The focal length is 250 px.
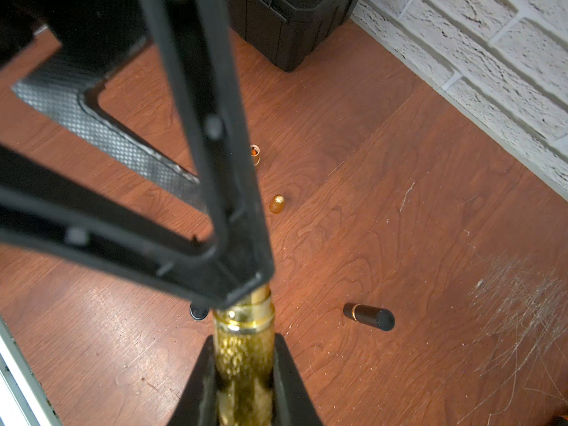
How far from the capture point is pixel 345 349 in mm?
332

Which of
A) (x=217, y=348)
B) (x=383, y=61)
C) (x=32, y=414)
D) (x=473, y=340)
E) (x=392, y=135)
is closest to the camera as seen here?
(x=217, y=348)

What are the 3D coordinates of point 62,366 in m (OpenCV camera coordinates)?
(-0.270, 0.176, 0.265)

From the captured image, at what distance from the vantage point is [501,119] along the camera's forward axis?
462mm

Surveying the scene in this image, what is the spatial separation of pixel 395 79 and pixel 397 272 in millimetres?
308

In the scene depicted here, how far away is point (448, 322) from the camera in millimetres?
364

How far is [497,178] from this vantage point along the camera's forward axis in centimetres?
43.4

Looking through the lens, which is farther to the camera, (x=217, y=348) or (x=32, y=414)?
(x=32, y=414)

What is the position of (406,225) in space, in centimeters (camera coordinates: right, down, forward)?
(17.4, 1.7, 38.9)

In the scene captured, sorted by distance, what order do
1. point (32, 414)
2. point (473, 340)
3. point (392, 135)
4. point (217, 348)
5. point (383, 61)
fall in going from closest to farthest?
1. point (217, 348)
2. point (32, 414)
3. point (473, 340)
4. point (392, 135)
5. point (383, 61)

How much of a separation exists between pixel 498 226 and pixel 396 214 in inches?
5.99

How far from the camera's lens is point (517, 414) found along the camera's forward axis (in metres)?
0.349

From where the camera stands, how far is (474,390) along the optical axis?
34.8 centimetres

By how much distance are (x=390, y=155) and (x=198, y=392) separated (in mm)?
422

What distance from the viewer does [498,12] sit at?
0.383 metres

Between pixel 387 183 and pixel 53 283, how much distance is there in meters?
0.491

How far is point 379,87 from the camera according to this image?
446 millimetres

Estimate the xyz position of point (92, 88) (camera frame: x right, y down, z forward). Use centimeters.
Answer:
(-5.8, -3.6, 6.7)

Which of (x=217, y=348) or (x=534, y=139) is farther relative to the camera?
(x=534, y=139)

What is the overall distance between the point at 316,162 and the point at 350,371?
0.884 feet

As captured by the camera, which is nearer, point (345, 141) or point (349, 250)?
point (349, 250)

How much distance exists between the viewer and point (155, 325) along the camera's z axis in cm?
29.5

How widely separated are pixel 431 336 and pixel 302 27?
0.423 m
